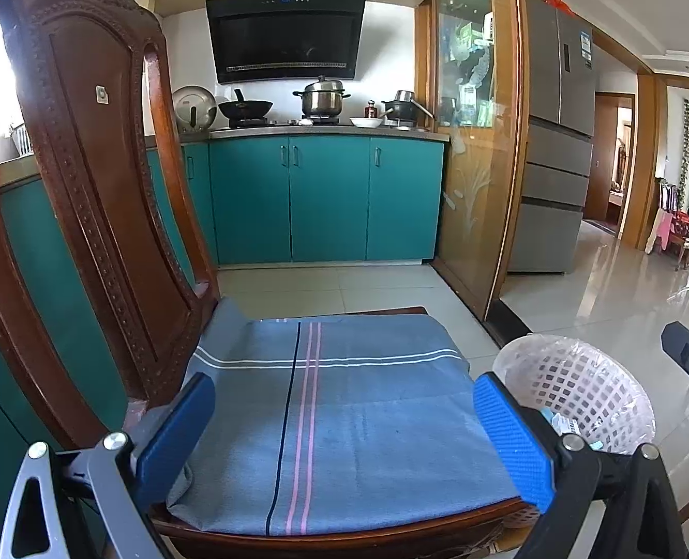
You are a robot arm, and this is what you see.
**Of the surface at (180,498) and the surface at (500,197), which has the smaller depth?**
surface at (180,498)

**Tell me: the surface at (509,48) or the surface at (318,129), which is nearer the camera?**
surface at (509,48)

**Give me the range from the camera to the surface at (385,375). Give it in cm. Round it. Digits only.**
45

